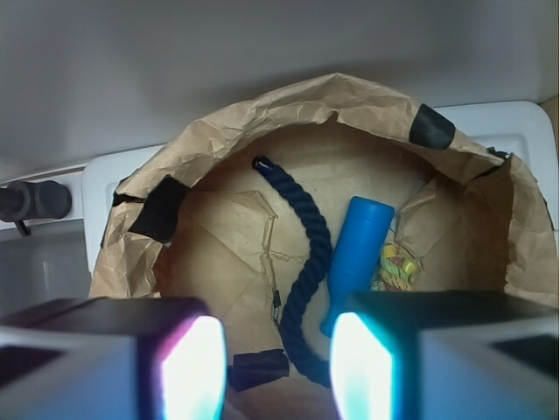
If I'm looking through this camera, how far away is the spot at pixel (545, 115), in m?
0.209 m

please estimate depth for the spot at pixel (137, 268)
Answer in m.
0.164 m

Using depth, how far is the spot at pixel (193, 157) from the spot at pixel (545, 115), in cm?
27.7 cm

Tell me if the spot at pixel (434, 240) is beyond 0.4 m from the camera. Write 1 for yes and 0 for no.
0

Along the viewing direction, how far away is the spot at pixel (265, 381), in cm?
23.7 cm

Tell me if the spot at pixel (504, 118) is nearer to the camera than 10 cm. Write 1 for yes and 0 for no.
0

